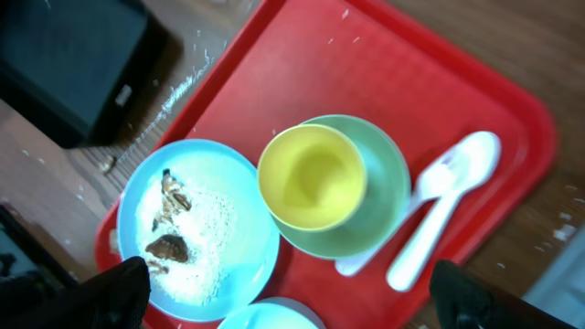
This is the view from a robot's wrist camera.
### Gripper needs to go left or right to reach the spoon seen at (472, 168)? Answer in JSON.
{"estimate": "right"}

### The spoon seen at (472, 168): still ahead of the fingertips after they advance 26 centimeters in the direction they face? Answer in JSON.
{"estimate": false}

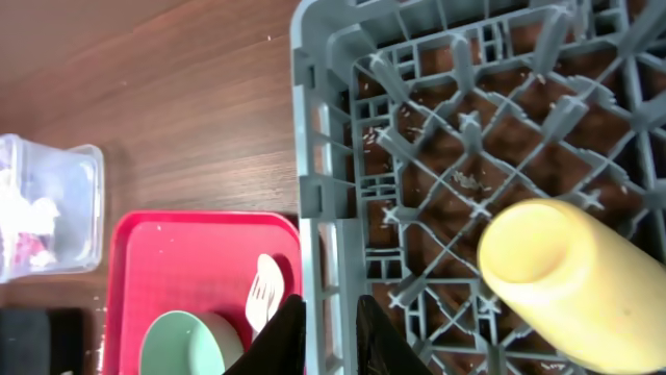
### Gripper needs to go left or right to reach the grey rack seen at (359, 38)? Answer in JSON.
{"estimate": "right"}

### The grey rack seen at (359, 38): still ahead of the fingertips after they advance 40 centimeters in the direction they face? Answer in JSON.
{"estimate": false}

